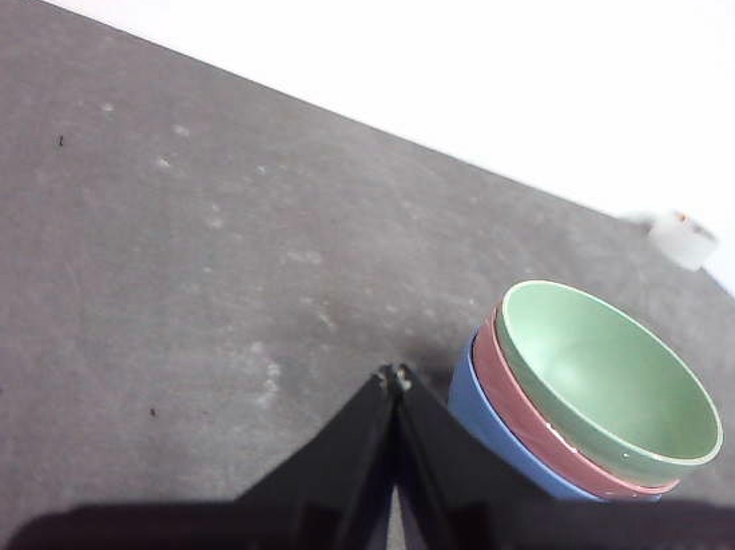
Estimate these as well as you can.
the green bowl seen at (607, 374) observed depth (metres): 0.436
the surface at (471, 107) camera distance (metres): 0.867
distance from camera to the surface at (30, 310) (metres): 0.346
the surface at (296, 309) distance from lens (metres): 0.458
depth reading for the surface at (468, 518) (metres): 0.064
